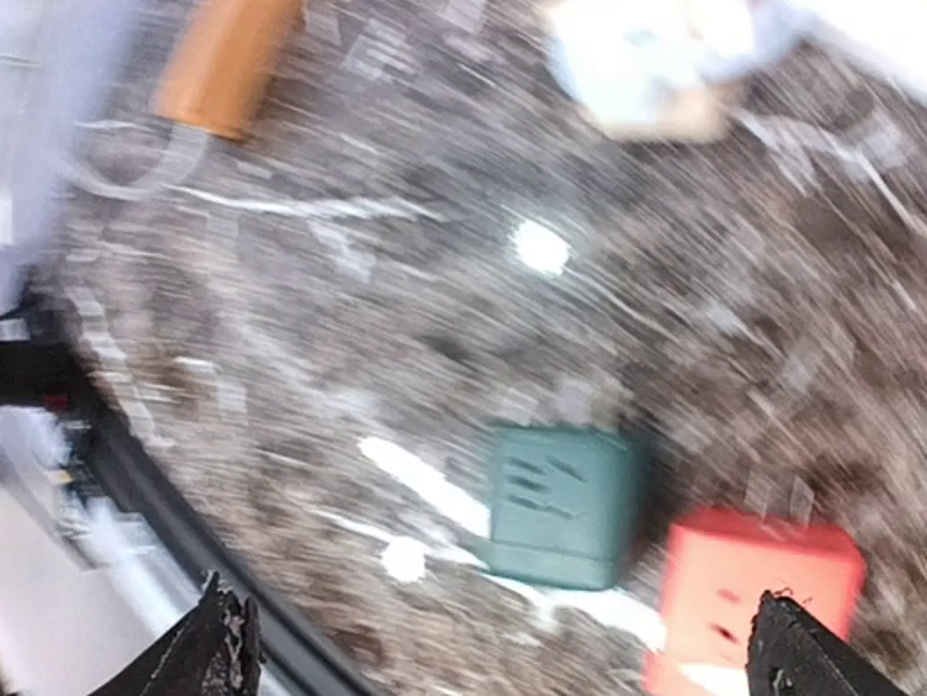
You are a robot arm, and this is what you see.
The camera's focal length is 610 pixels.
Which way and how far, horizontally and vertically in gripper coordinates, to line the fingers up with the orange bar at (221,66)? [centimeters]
20.7 cm to the left, 9.3 cm up
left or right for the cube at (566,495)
Right
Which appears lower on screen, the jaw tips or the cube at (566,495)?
The jaw tips
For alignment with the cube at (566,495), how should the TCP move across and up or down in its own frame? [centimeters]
1.6 cm to the right, 4.6 cm down
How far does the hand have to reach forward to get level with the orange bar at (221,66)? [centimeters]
About 34.5 cm
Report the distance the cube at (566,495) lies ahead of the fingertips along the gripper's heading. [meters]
About 0.090 m
